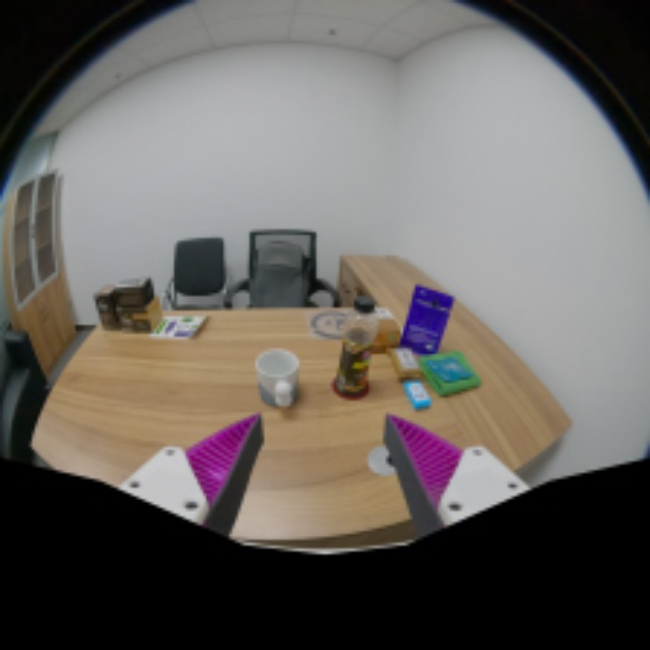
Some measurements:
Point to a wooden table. (175, 393)
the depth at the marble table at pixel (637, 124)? I can't see the marble table here.
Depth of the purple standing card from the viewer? Its depth is about 68.9 centimetres.
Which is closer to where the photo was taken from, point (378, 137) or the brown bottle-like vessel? The brown bottle-like vessel is closest.
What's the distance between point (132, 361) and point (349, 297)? Around 115.8 centimetres.
